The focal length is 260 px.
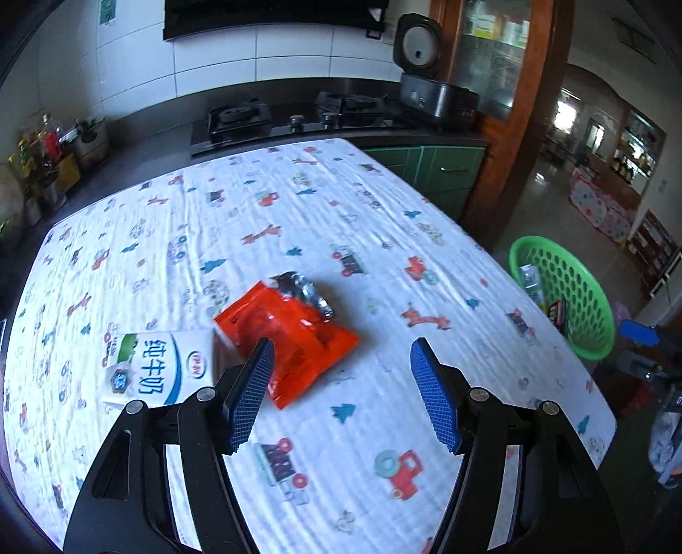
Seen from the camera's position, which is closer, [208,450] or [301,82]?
[208,450]

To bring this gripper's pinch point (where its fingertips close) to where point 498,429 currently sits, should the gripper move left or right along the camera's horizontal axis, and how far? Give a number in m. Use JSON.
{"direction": "right", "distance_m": 0.044}

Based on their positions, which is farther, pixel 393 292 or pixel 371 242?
pixel 371 242

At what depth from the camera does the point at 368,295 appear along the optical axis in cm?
26.6

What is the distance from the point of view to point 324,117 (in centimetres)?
70.5

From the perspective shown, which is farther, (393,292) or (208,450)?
(393,292)

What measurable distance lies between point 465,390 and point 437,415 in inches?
0.53

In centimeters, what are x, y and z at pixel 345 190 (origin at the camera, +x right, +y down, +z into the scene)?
(0.3, -13.5, 40.5)

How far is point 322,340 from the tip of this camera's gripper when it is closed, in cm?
7.5

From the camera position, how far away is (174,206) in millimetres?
353

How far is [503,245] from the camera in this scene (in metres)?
1.645

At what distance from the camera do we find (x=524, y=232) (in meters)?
1.822

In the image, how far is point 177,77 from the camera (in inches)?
24.66

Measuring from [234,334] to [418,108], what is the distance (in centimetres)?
100.0

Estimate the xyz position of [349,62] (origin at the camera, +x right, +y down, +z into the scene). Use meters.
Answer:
(0.028, -0.952, 0.896)

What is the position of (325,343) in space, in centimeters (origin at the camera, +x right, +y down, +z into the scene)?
(-1.4, 5.4, 20.3)

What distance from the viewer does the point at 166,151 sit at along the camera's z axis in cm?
56.5

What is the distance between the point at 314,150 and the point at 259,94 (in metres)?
0.629

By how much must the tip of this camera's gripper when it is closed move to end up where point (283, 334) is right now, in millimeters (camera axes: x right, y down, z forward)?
(-49, 13, 77)

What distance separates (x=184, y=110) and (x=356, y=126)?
2.217 ft

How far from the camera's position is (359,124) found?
75.2 centimetres

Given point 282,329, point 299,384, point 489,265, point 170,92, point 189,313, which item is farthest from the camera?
point 170,92

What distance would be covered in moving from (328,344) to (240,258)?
0.154 metres

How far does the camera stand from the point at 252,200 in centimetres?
36.8

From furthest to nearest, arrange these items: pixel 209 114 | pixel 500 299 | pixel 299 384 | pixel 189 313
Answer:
pixel 209 114 → pixel 500 299 → pixel 189 313 → pixel 299 384

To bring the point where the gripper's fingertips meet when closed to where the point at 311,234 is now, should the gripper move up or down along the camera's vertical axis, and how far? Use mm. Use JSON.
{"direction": "up", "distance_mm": 85}

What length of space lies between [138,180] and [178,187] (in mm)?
195
